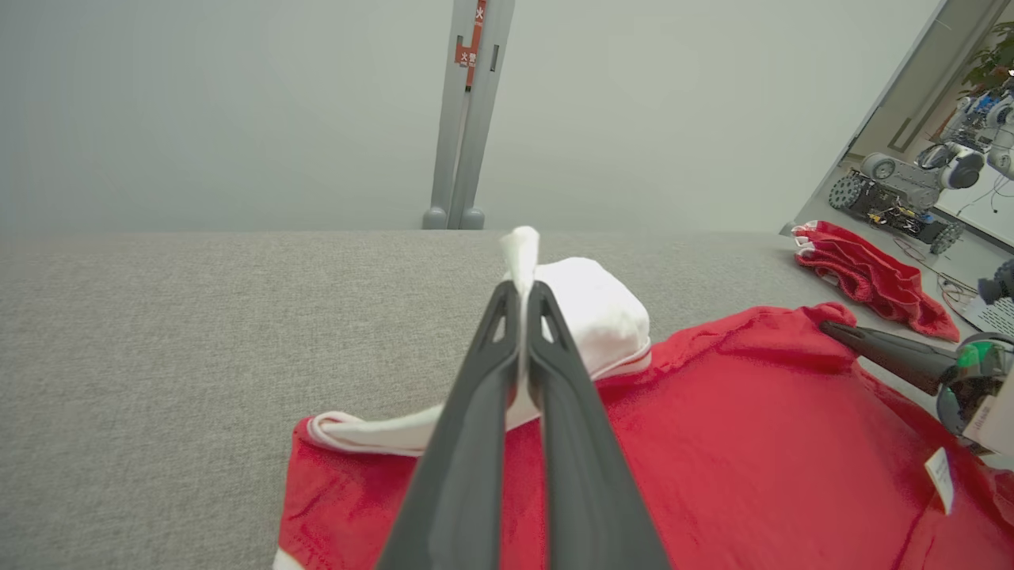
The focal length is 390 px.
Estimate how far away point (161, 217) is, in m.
0.519
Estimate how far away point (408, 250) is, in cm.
32.4
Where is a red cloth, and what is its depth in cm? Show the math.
Location: (882, 283)
Edges: (866, 303), (892, 257)
Span in pixels = √((892 − 866)² + (303 − 257)²) = 53 px
Physical span ≈ 5.6 cm
Depth = focal length × physical span ÷ span in pixels = 390 × 5.6 ÷ 53 = 41.2 cm
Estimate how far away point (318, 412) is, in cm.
18.8
